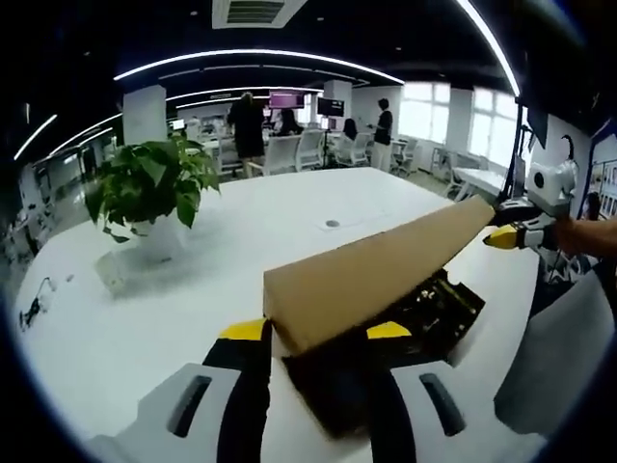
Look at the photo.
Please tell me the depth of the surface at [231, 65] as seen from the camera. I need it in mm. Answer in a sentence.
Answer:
Seen from the camera, the surface at [231, 65] lies at a depth of 3467 mm.
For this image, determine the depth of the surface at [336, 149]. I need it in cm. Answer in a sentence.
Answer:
In camera coordinates, the surface at [336, 149] has a depth of 325.8 cm.
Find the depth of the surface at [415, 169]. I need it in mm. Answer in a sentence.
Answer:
The z-distance from the camera to the surface at [415, 169] is 4577 mm.
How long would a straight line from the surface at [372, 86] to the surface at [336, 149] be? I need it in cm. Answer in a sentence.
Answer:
A straight line from the surface at [372, 86] to the surface at [336, 149] would be 421.2 cm long.
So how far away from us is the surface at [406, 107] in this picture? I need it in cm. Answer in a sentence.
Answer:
The distance from the camera to the surface at [406, 107] is 460.7 cm.
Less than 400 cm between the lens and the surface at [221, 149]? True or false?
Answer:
True
